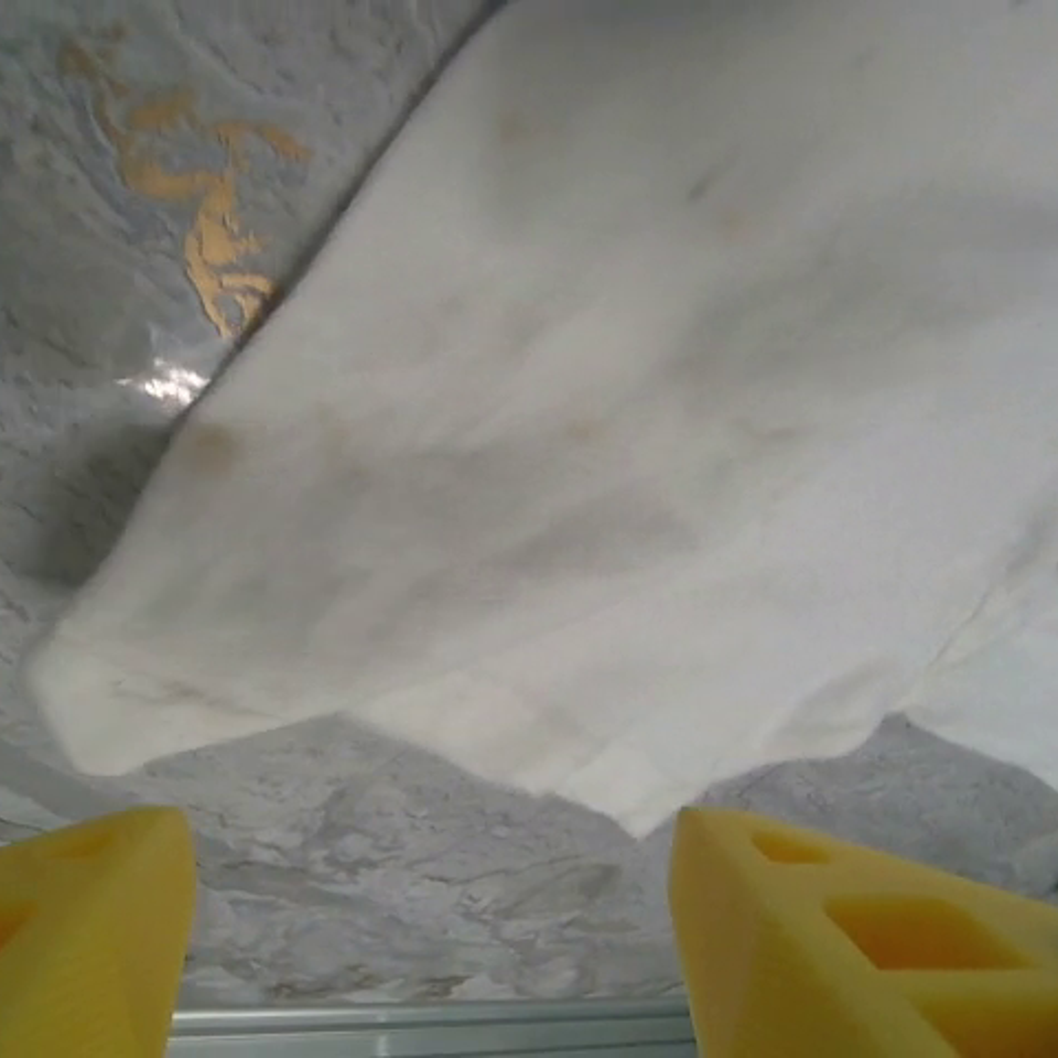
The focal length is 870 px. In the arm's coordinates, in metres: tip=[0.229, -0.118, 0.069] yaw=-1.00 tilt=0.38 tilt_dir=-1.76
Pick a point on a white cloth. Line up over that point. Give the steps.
White cloth: pixel (679, 386)
Going straight down, the gripper lands at: (326, 520)
Error right in the picture ≈ 0.058 m
Error up in the picture ≈ 0.015 m
Picture right, in the arm's axes = (cos(yaw), sin(yaw)) = (cos(-1.00), sin(-1.00)) = (0.540, -0.841)
Picture up, in the arm's axes = (-sin(yaw), cos(yaw)) = (0.841, 0.540)
Move = error right × picture right + error up × picture up = 0.058 × (0.540, -0.841) + 0.015 × (0.841, 0.540) = (0.044, -0.041) m
Goal = tip + move = (0.229, -0.118) + (0.044, -0.041) = (0.273, -0.159) m
Distance to move = √(0.044² + (-0.041)²) = 0.060 m
Lined up already (within 0.02 m)? 0.060 ≥ 0.02, so no
